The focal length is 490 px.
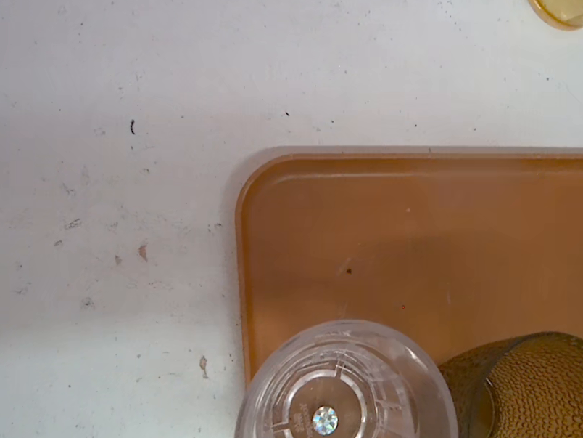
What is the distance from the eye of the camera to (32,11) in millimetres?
302

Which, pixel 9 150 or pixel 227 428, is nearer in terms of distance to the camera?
pixel 227 428

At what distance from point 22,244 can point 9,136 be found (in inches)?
2.06

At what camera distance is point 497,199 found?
0.296 m

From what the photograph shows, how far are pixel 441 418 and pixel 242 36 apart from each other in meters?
0.232

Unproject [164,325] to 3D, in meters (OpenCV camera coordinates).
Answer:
(-0.063, 0.053, 0.265)

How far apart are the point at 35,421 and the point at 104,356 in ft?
0.131

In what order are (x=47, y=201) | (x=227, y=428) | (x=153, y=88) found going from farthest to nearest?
(x=153, y=88)
(x=47, y=201)
(x=227, y=428)

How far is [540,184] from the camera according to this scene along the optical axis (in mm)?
302

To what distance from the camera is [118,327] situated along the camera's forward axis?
0.263 m

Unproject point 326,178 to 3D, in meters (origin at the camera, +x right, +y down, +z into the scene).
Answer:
(0.023, -0.021, 0.289)

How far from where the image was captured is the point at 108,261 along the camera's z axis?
0.271m

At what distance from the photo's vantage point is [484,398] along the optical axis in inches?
9.95

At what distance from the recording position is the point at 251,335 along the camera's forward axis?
26.1 cm

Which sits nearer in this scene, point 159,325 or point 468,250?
point 159,325

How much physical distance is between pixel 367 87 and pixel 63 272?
193 mm

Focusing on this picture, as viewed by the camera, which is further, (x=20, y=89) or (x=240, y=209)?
(x=20, y=89)

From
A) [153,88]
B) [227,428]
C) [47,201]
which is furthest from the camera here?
[153,88]

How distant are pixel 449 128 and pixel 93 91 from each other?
8.02 inches

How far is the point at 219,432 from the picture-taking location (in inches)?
9.95

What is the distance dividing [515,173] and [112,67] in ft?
0.794

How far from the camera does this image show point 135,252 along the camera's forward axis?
0.897 feet

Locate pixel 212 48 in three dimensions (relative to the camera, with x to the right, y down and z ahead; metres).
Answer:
(-0.041, -0.088, 0.307)
